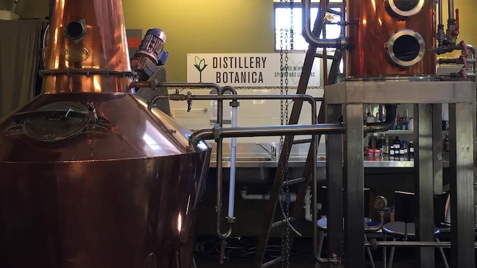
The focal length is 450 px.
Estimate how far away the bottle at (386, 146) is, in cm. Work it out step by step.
Edge pixels: (385, 135), (385, 154)
Real span ≈ 20.8 cm
Apparent span = 154 - 135 = 19 px
Depth = focal length · real span / apparent span = 450 · 20.8 / 19 = 492.6 cm
